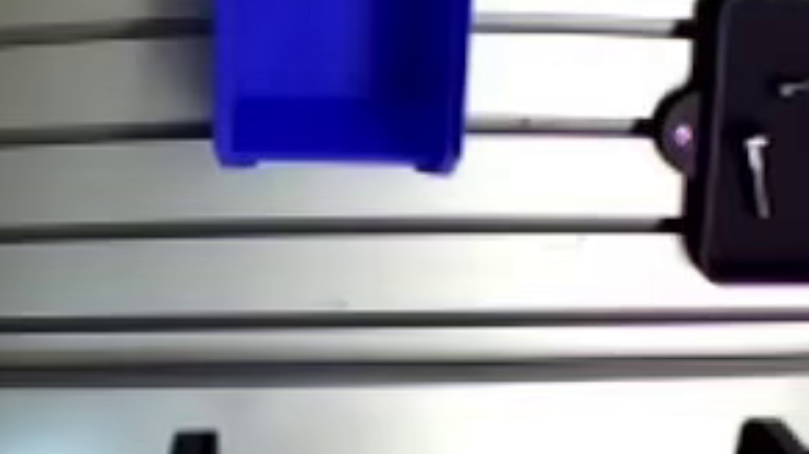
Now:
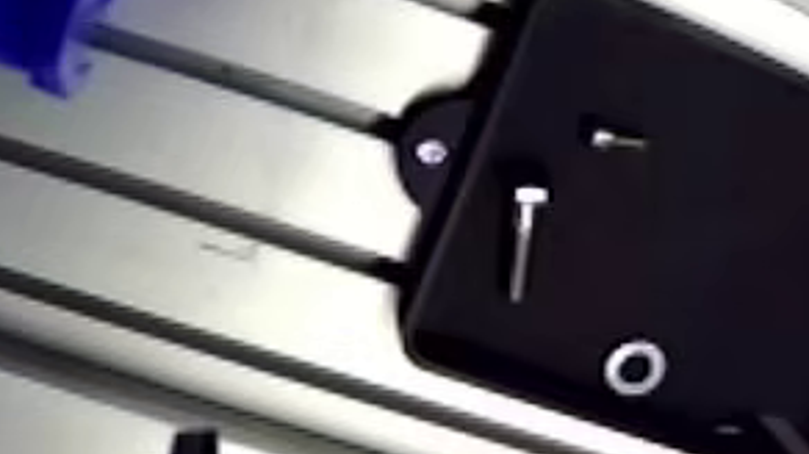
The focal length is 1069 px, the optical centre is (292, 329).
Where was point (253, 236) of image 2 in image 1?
[577, 231]
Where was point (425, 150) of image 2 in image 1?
[678, 134]
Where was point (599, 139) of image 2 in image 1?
[786, 90]
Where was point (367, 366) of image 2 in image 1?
[678, 297]
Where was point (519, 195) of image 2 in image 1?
[747, 144]
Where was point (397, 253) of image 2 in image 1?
[676, 211]
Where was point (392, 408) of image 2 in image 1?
[703, 321]
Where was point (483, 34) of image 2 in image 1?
[688, 44]
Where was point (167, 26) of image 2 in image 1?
[482, 103]
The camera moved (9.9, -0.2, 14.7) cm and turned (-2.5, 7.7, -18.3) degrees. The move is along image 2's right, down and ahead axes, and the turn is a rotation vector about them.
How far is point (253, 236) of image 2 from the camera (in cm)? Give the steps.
Same point in image 1: (577, 231)
Lens distortion: too large to triangulate
Depth by eye ≈ 38.3 cm
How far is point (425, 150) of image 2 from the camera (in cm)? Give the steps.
Same point in image 1: (678, 134)
Lens distortion: too large to triangulate
Depth by eye ≈ 35.5 cm
